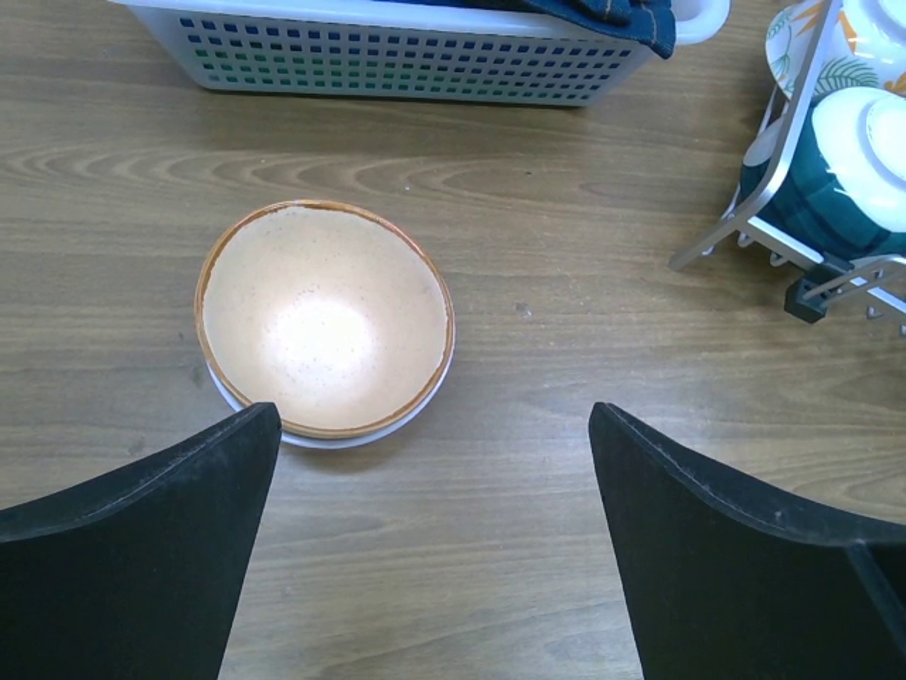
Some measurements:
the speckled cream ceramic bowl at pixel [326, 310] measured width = 11.1 centimeters
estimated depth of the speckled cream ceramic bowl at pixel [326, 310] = 29.7 centimeters
